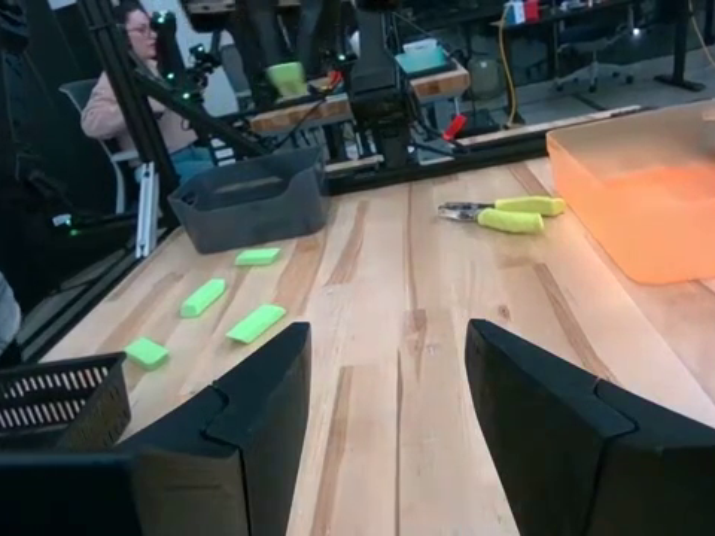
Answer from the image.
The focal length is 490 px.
Horizontal direction the dark basket @ (54, 404) must be moved in the image to align with the gripper: right.
Keeping the gripper fixed, to line up with it the small green block @ (143, 350) would have to be pushed in this view to the right.
